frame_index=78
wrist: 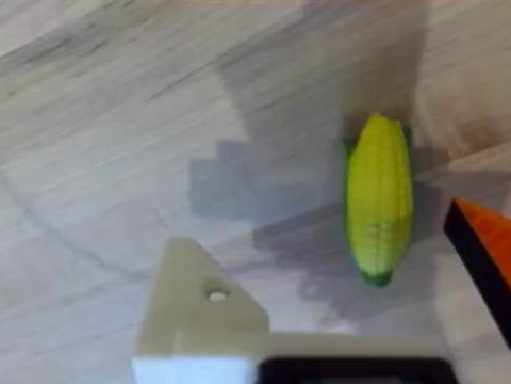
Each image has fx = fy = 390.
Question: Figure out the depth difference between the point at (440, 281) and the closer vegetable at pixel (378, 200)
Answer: 5.1 cm.

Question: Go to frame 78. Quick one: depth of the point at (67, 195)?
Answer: 22.6 cm.

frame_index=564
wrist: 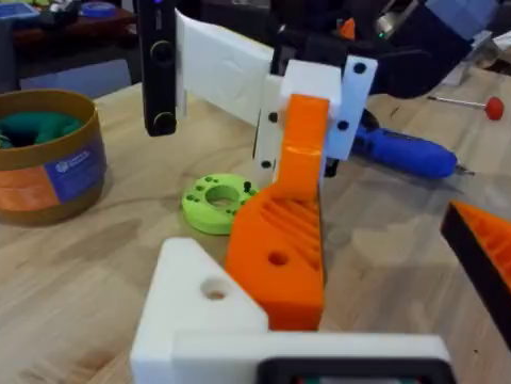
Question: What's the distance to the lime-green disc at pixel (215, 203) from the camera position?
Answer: 44.6 cm.

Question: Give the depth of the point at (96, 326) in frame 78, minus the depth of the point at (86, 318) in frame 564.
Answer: -5.7 cm.

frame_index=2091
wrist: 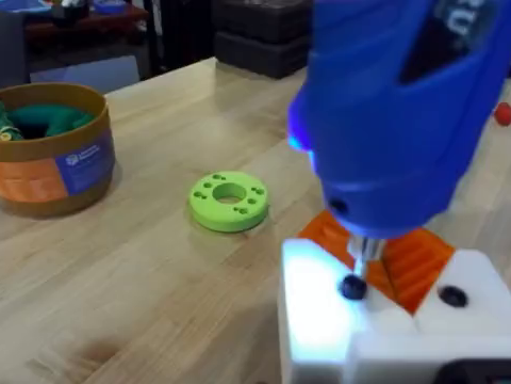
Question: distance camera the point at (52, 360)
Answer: 29.3 cm.

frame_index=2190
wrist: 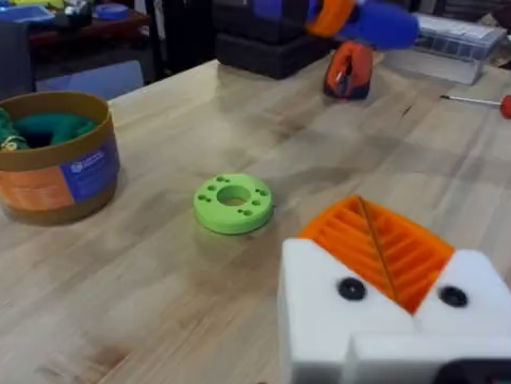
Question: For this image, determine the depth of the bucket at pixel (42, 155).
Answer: 36.2 cm.

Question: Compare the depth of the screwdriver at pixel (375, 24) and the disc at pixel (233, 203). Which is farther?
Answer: The disc.

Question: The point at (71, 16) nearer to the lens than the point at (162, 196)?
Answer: No.

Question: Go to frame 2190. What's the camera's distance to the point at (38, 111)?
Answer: 45.6 cm.

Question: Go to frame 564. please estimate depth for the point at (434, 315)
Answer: 33.5 cm.

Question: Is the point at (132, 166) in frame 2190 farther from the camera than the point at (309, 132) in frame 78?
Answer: Yes.

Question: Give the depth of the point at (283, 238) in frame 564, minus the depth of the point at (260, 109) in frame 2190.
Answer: -49.8 cm.

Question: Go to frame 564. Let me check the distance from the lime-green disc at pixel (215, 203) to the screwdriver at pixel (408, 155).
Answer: 25.1 cm.

